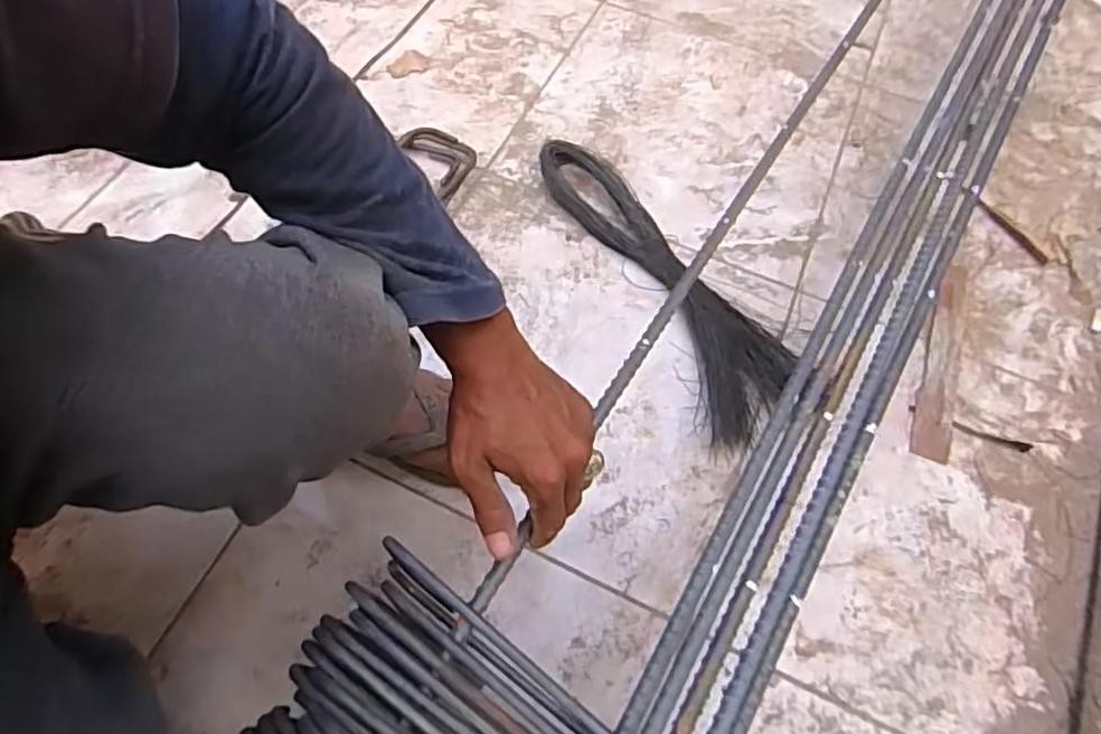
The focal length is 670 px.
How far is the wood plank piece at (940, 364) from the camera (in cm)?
72.3
